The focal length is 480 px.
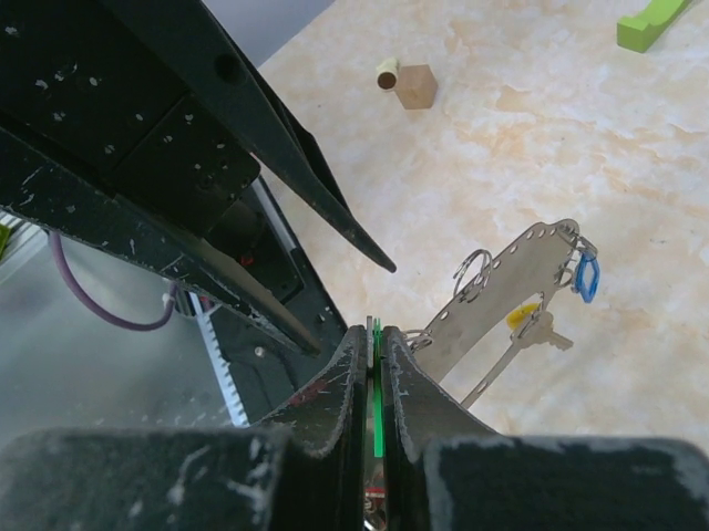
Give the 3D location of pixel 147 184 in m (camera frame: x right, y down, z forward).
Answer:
(-0.063, -0.025, 0.152)

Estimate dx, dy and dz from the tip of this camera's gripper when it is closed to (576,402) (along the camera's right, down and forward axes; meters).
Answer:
(0.141, 0.070, 0.160)

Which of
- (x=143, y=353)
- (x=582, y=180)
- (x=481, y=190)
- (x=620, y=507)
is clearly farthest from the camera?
(x=143, y=353)

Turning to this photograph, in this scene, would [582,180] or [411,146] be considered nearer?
[582,180]

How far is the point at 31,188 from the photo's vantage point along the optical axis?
0.14 m

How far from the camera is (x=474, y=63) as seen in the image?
473mm

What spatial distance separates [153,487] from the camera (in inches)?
1.25

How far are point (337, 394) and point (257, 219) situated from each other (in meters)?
0.43

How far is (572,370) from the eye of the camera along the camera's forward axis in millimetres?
318

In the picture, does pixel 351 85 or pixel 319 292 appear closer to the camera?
pixel 319 292

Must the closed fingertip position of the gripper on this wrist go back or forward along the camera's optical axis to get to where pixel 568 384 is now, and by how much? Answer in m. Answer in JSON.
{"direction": "forward", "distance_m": 0.167}

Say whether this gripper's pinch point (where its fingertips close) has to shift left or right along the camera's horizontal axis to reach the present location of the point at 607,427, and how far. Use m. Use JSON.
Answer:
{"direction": "right", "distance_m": 0.155}

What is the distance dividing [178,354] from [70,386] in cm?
15.8

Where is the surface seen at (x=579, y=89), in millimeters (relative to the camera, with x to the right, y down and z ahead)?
(197, -154, 403)

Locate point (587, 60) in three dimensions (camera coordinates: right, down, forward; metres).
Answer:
(0.208, -0.183, 0.411)

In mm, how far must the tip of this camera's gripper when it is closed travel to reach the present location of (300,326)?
33

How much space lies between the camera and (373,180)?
47.3 centimetres

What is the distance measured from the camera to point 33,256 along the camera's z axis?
712 millimetres

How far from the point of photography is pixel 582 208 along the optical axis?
36.0 centimetres

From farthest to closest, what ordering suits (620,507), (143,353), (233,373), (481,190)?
(143,353), (233,373), (481,190), (620,507)

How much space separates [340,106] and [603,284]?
345mm

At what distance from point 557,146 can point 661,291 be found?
149mm

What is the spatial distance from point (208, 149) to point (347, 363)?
0.286 feet

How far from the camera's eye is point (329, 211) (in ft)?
0.51

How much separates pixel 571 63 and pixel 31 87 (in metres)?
0.42

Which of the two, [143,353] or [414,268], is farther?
[143,353]

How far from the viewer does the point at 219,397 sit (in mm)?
448
